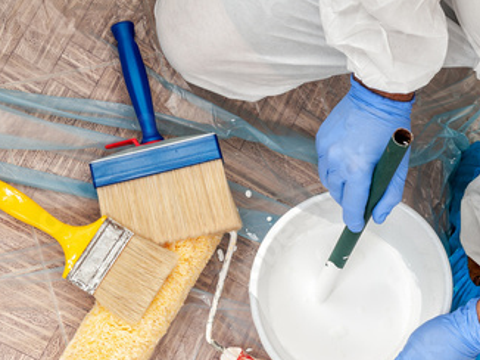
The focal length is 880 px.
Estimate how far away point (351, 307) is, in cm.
102.7
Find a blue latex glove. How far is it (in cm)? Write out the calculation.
Location: (361, 151)
Endpoints: (354, 230), (365, 87)
Size in the image = sqrt((365 - 354)**2 + (230 - 87)**2) = 143 px
Physical size ~ 14.3 cm
Depth = focal length * physical size / size in the image = 880 * 14.3 / 143 = 88.0 cm
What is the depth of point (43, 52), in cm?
96.1
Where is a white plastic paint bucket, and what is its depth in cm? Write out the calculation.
Location: (329, 341)
Endpoints: (265, 348), (436, 236)
Size in the image = sqrt((436 - 265)**2 + (348 - 236)**2) = 204 px
Physical size ~ 23.5 cm
Depth = focal length * physical size / size in the image = 880 * 23.5 / 204 = 101.4 cm
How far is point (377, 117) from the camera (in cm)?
86.8
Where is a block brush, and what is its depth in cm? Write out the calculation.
Location: (162, 168)
Endpoints: (112, 27), (192, 236)
Size in the image = sqrt((192 - 112)**2 + (236 - 27)**2) = 224 px
Physical size ~ 24.0 cm
Depth = focal length * physical size / size in the image = 880 * 24.0 / 224 = 94.3 cm
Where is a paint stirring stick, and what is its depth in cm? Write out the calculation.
Location: (371, 202)
Endpoints: (318, 301), (407, 130)
Size in the image = sqrt((407 - 318)**2 + (301 - 130)**2) = 193 px
Physical size ~ 17.5 cm
Depth = focal length * physical size / size in the image = 880 * 17.5 / 193 = 79.8 cm
